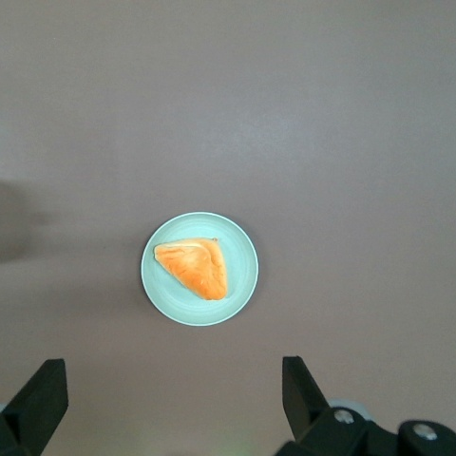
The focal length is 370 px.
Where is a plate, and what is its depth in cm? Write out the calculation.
Pixel: (170, 296)
Edges: (142, 268), (257, 268)
Span in the image = 257 − 142 = 115 px
Physical span ≈ 20.0 cm
Depth = focal length × physical span / span in the image = 370 × 20.0 / 115 = 64.3 cm
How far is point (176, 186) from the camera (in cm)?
62.8
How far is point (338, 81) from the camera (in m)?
0.613
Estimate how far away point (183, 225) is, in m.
0.629
